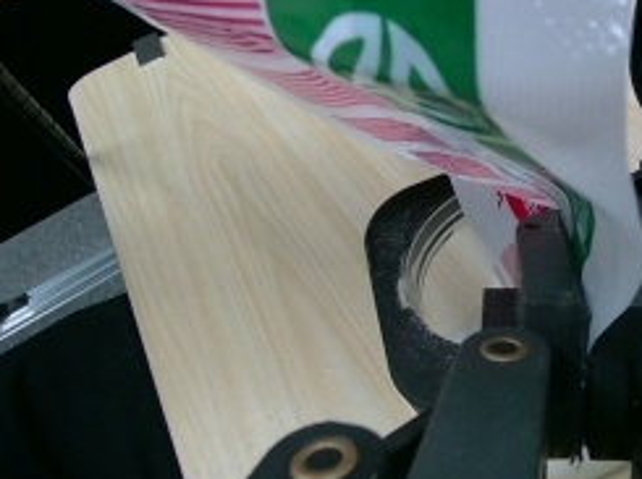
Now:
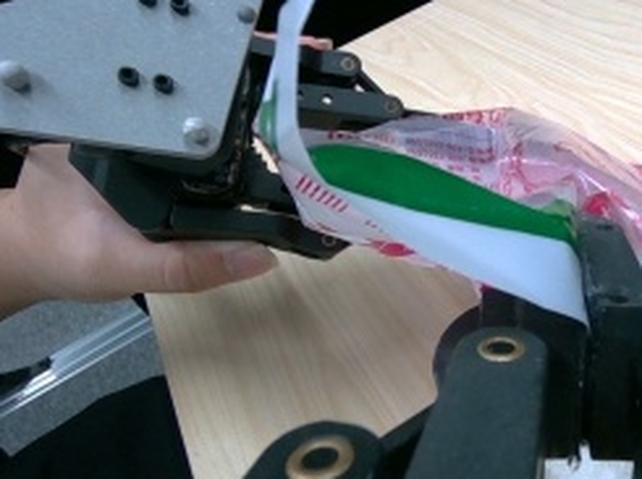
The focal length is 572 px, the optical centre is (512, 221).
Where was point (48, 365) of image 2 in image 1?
[25, 301]
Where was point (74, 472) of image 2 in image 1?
[44, 380]
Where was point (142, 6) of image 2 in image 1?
out of view
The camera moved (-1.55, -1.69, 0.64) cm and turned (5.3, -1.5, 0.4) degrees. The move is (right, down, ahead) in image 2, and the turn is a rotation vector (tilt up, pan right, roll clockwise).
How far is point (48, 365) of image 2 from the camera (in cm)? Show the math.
In image 1: (25, 301)
Lens distortion: small
Corrected for the turn = (25, 301) rotated by (-5.3, 1.5, -0.4) degrees = (43, 357)
Shift in y = 357 - 365 = -8 px, too small to triangulate
Estimated depth ≈ 122.2 cm
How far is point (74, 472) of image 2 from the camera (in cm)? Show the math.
In image 1: (44, 380)
Lens distortion: small
Corrected for the turn = (44, 380) rotated by (-5.3, 1.5, -0.4) degrees = (56, 438)
Shift in y = 438 - 472 = -34 px
Pixels from centre = 438 - 221 = 217 px
Depth = (focal length × move down - pixels from centre × move ahead) / shift = (572 × (-1.69) - 217 × 0.64) / (-34) = (-966.68 - 138.88) / (-34) = -1105.56 / (-34) = 32.5 cm
